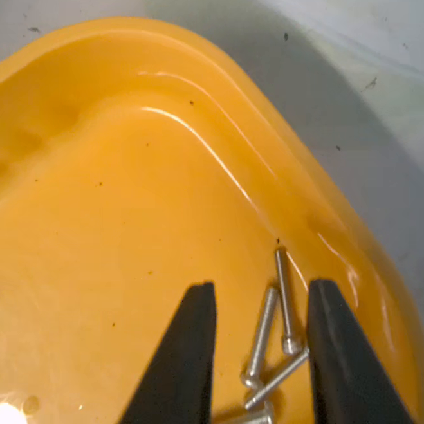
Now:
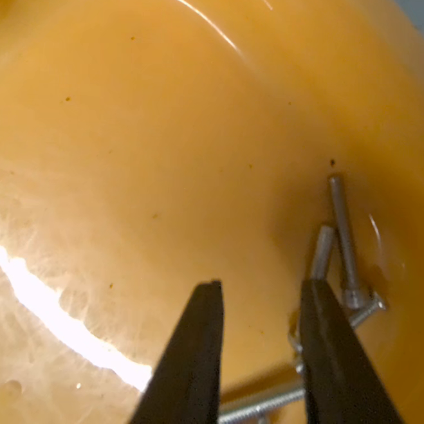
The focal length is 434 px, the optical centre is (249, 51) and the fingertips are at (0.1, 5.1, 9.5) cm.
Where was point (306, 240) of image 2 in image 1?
[253, 301]
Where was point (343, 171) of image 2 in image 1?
[285, 247]
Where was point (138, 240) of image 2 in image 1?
[130, 292]
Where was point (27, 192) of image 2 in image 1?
[66, 248]
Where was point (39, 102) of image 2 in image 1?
[81, 185]
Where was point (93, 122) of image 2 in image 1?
[111, 202]
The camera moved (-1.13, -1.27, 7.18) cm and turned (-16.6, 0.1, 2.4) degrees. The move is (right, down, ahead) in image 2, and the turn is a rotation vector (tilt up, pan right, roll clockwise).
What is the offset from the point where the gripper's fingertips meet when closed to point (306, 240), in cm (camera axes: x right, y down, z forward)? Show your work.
Same point in image 1: (253, 301)
Lens distortion: small, but non-square pixels can throw off triangulation
Depth ~ 13.2 cm
Right of the camera ~ 1.7 cm
Down from the camera ~ 5.3 cm
Offset = (right, down, depth) - fingertips = (1.7, 5.3, 13.2) - (0.1, 5.1, 9.5) = (1.6, 0.2, 3.7) cm
Is that point where the fingertips would close? no
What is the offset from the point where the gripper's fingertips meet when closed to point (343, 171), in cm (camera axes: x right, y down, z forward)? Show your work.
Same point in image 1: (285, 247)
Lens distortion: small, but non-square pixels can throw off triangulation
Depth ~ 13.4 cm
Right of the camera ~ 2.9 cm
Down from the camera ~ 3.4 cm
Offset = (right, down, depth) - fingertips = (2.9, 3.4, 13.4) - (0.1, 5.1, 9.5) = (2.8, -1.7, 3.9) cm
Is that point where the fingertips would close? no
